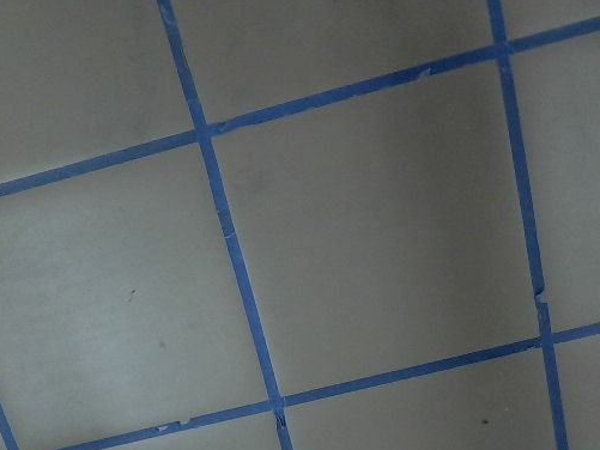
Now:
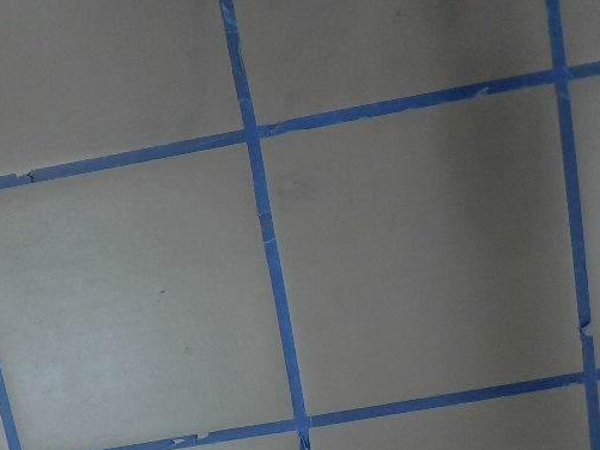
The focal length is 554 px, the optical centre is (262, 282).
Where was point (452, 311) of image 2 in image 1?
[410, 289]
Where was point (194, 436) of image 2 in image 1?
[177, 422]
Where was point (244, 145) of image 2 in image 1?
[196, 145]
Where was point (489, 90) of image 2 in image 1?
[431, 71]
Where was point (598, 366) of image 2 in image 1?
[553, 331]
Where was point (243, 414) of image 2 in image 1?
[221, 399]
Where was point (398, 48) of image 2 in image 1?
[338, 36]
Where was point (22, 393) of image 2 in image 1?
[11, 395]
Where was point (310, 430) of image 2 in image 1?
[285, 409]
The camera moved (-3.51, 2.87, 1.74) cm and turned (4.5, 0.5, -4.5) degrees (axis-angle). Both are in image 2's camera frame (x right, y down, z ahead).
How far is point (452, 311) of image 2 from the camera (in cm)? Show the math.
Same point in image 1: (410, 289)
Lens distortion: small
Without the rotation = (410, 289) rotated by (-4.5, -0.5, 4.5) degrees = (403, 344)
Shift in x = 403 - 452 = -49 px
Pixels from centre = 403 - 262 = 141 px
Depth = (focal length * move right - pixels from centre * move ahead) / shift = (554 * (-3.51) - 141 * 1.74) / (-49) = (-1944.54 - 245.34) / (-49) = -2189.88 / (-49) = 44.7 cm
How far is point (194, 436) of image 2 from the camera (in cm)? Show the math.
Same point in image 1: (177, 422)
Lens distortion: small
Without the rotation = (177, 422) rotated by (-4.5, -0.5, 4.5) degrees = (157, 462)
Shift in x = 157 - 194 = -37 px
Pixels from centre = 157 - 262 = -105 px
Depth = (focal length * move right - pixels from centre * move ahead) / shift = (554 * (-3.51) - (-105) * 1.74) / (-37) = (-1944.54 - (-182.7)) / (-37) = -1761.84 / (-37) = 47.6 cm
